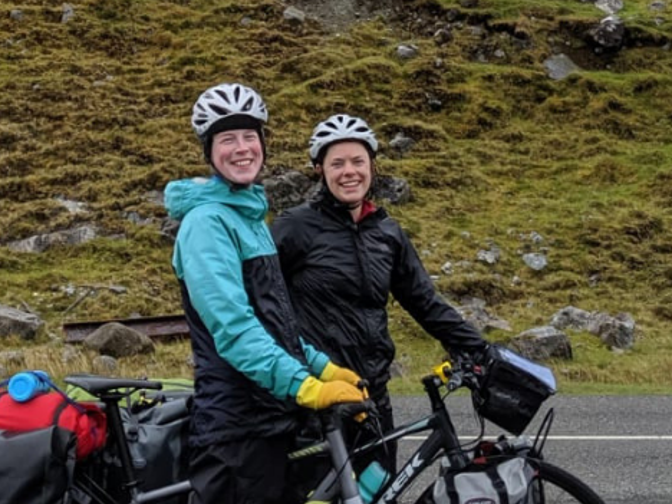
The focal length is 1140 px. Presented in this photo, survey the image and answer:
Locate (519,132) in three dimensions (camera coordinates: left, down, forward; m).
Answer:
(-4.40, -2.85, 28.42)

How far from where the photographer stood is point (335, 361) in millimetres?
4674

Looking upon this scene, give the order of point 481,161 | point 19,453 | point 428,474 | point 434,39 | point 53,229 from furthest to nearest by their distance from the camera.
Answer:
point 434,39
point 481,161
point 53,229
point 428,474
point 19,453

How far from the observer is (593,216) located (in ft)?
80.1

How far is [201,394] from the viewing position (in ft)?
13.5

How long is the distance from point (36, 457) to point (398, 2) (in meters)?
30.3

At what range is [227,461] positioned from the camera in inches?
155

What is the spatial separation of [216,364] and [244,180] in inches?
26.1

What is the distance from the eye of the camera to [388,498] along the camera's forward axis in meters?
4.47

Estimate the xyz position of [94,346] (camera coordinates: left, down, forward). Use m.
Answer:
(3.36, 1.31, 15.49)

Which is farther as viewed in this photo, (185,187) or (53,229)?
(53,229)

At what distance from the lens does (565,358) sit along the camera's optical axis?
1654cm

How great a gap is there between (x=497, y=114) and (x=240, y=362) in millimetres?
25822

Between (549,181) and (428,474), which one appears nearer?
(428,474)

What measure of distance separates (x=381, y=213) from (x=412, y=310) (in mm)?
444

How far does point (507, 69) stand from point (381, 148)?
18.3ft

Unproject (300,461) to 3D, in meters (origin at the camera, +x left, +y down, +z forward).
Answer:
(0.13, 0.78, 4.16)

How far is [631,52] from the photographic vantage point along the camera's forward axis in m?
32.0

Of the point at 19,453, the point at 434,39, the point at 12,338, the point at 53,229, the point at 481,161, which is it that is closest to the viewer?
the point at 19,453

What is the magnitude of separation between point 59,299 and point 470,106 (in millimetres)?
13142

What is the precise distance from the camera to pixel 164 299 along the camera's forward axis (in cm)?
1992

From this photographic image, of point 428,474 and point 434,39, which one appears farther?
point 434,39

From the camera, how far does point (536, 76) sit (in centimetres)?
3052
